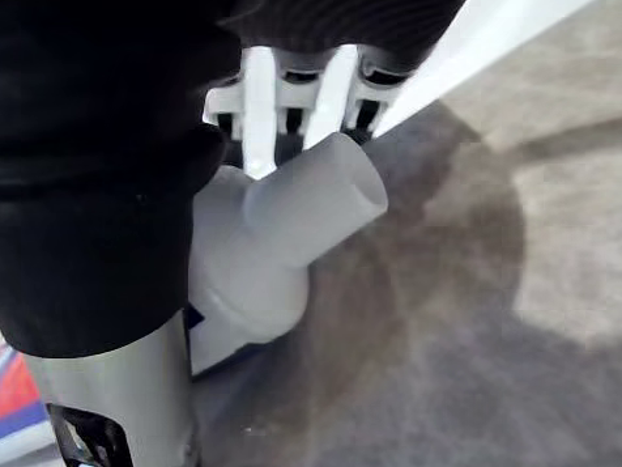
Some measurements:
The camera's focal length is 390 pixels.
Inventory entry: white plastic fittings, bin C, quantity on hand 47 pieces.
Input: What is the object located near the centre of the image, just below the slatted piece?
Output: It is a smooth white object with a short cylindrical section projecting from a rounded body, resembling a plastic pipe fitting.
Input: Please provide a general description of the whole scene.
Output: The photograph is a close view of a smooth white object with a cylindrical projection, beside slatted white parts and a large black and grey cylindrical form on the left. A mottled grey and brown surface with a dark shadow fills the right side. A small area of red, blue and white is visible at the lower left edge.
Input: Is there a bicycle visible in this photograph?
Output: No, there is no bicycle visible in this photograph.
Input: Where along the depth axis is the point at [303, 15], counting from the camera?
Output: 7.9 cm
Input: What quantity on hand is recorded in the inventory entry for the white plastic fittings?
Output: The recorded quantity on hand is 47 pieces.
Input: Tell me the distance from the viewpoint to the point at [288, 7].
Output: 7.7 cm
